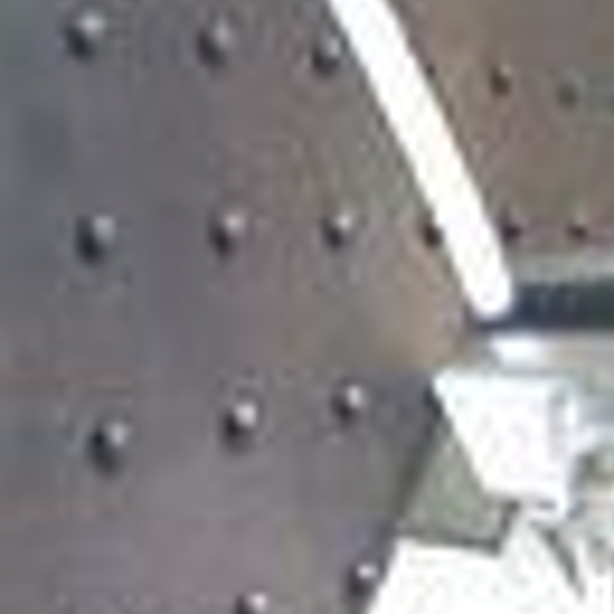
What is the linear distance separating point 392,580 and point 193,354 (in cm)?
5.2

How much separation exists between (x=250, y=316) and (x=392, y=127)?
44mm

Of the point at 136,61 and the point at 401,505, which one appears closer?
the point at 136,61

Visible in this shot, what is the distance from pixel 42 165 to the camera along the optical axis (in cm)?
14.8

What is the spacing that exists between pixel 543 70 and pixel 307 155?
0.073 m

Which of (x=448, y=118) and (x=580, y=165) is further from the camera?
(x=580, y=165)

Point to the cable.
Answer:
(363, 4)

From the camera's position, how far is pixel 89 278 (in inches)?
6.00

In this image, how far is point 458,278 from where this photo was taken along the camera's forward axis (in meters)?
0.202

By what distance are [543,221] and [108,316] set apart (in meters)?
0.108

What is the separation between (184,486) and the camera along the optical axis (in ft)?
0.527

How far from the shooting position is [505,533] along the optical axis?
0.167 m

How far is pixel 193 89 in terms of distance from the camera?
0.166 meters

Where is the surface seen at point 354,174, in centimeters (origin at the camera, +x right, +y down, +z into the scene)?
(0.9, -1.9, 18.6)

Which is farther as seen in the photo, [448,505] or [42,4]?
[448,505]

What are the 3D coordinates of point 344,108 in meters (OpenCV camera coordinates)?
(0.007, -0.028, 0.186)

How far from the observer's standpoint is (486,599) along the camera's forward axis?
17.9cm

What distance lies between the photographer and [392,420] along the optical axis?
7.44 inches
